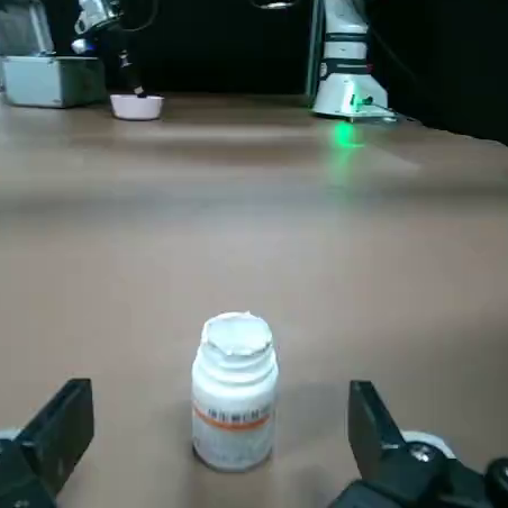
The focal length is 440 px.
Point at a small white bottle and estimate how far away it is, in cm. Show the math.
Location: (235, 408)
Opposite edges: (234, 311), (234, 471)
Size in the image = 471 - 311 = 160 px
Actual size ~ 6.3 cm
Distance from the camera = focal length * actual size / size in the image = 440 * 6.3 / 160 = 17.3 cm
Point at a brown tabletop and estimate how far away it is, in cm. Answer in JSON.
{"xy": [33, 273], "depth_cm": 31.2}
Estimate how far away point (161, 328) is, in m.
0.258
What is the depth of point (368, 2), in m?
1.096
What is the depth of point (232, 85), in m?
1.763
